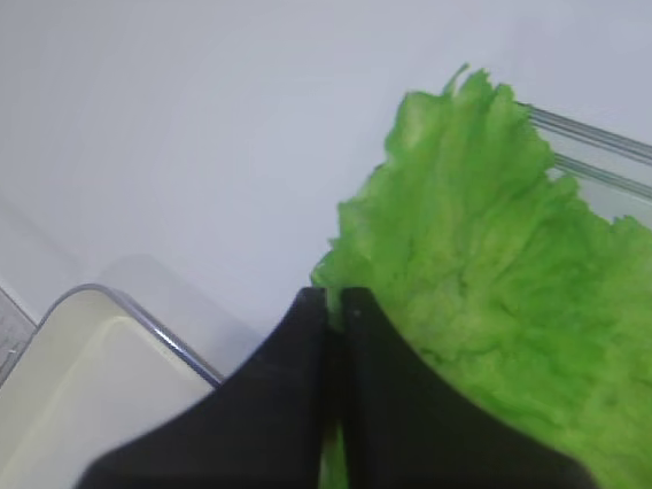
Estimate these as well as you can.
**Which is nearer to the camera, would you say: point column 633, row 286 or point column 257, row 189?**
point column 633, row 286

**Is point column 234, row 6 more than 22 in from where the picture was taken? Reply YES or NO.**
NO

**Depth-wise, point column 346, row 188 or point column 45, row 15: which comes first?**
point column 346, row 188

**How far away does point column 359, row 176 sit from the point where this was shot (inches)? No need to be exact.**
11 in

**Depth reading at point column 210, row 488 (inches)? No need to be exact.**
2 in

